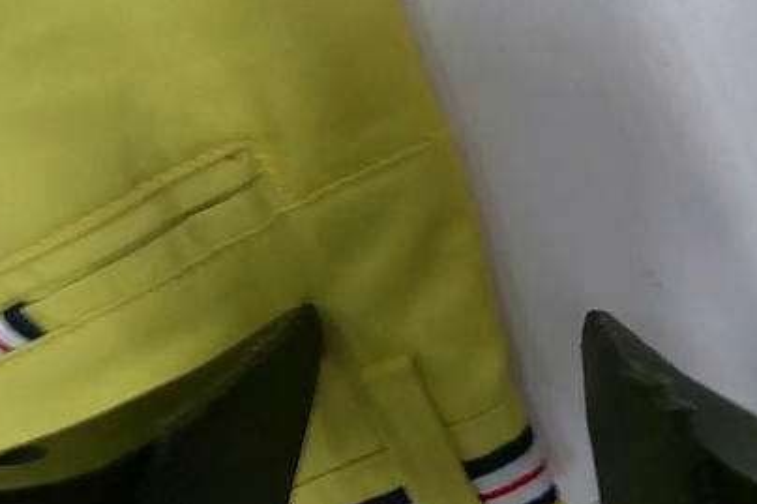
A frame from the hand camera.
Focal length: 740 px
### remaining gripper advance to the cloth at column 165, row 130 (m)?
Estimated 0.013 meters.

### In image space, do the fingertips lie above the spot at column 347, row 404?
Yes.

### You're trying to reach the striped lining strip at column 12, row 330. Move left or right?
Left, no doubt.

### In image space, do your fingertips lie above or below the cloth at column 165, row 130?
In the image, the fingertips are below the cloth at column 165, row 130.

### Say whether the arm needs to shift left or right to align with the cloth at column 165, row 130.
It's left for the cloth at column 165, row 130.

